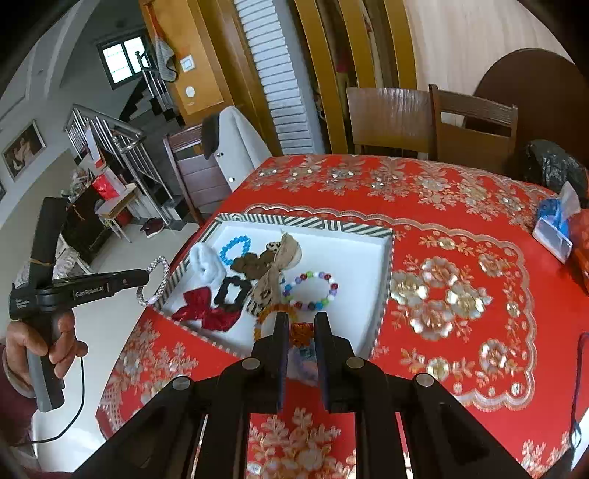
From the lens, the red bow located at x=200, y=309 is about 31.0 centimetres away.
The tray located at x=305, y=220 has a depth from the camera of 35.9 centimetres.
The red embroidered tablecloth located at x=441, y=294 sits 26.0 centimetres from the camera.
Depth-wise, of pixel x=127, y=333 and pixel x=322, y=264, the nearer is pixel x=322, y=264.
